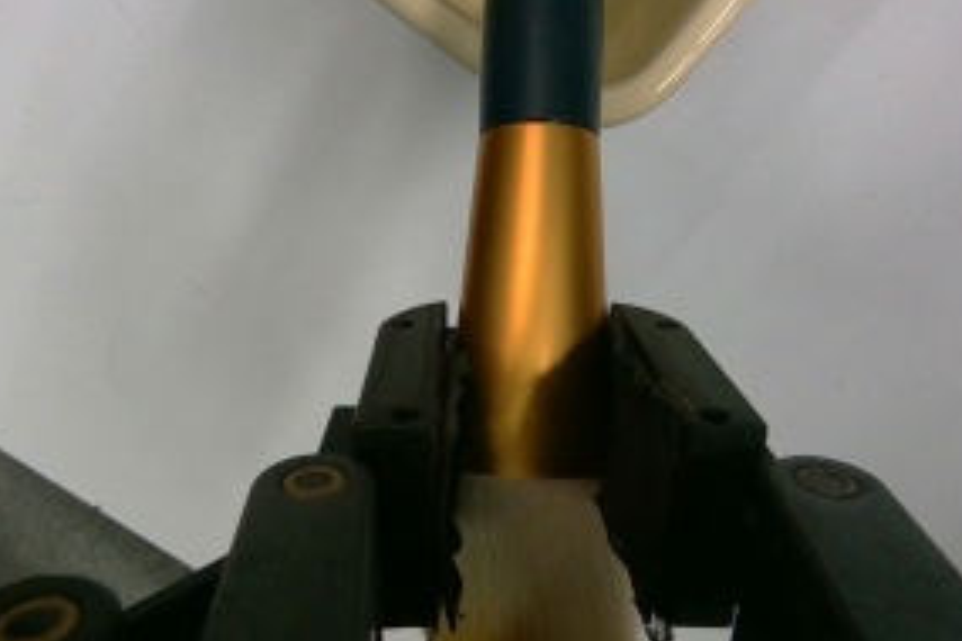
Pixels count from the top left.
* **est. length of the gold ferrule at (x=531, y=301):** 0.047 meters
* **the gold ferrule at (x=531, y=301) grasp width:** 0.019 meters
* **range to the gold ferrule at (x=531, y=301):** 0.098 meters
